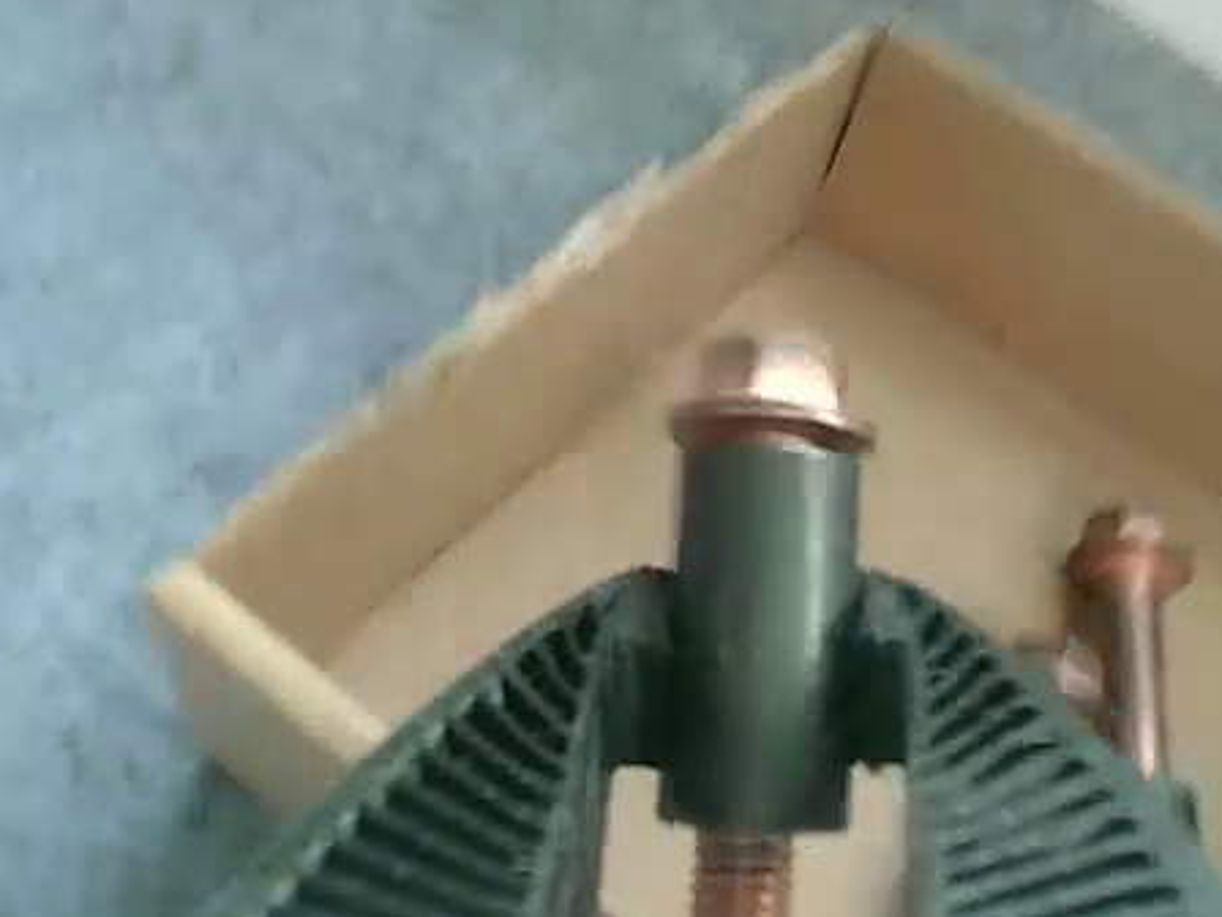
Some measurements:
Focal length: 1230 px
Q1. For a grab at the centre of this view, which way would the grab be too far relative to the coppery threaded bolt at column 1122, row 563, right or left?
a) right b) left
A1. b

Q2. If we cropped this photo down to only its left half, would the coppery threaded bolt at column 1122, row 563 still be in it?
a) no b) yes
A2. a

